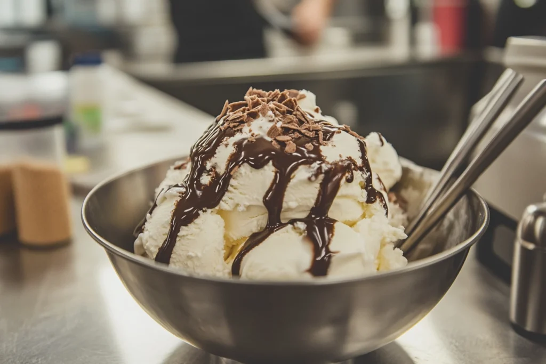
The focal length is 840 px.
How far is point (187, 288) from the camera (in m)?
0.317
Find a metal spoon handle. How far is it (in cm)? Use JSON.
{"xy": [471, 139], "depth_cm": 39.8}
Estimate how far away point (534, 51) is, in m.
0.388
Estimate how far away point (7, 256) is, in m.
0.500
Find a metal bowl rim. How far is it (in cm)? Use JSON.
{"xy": [275, 282], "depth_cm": 30.7}
